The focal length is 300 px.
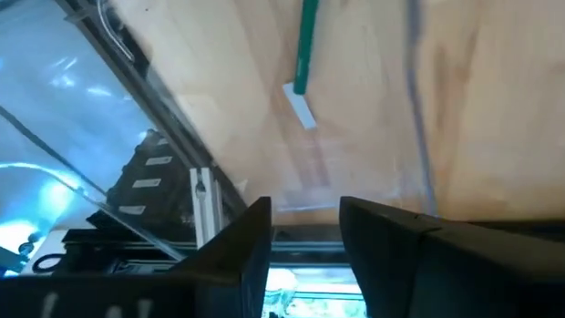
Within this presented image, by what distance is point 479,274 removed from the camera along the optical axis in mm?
45

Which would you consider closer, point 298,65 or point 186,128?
point 298,65

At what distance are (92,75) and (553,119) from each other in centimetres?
31.3

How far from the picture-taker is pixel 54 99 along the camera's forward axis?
0.242 m

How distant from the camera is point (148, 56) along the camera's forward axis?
19.0cm

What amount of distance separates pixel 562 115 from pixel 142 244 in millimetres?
435

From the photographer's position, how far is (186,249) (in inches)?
14.54

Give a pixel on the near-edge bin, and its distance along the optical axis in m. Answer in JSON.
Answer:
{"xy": [131, 133], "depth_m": 0.260}

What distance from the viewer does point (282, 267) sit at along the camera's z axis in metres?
0.335

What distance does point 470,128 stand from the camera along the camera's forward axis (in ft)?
0.640

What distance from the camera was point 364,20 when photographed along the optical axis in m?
0.152

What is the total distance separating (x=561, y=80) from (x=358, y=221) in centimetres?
16.2

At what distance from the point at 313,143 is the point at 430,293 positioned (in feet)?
0.581

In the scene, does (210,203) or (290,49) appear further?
(210,203)

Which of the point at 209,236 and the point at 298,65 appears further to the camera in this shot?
the point at 209,236

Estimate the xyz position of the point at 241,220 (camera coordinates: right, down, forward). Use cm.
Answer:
(-1.1, 1.7, 7.9)

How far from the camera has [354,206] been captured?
0.319 ft

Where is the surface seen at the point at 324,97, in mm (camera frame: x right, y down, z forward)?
(28, -41, 194)
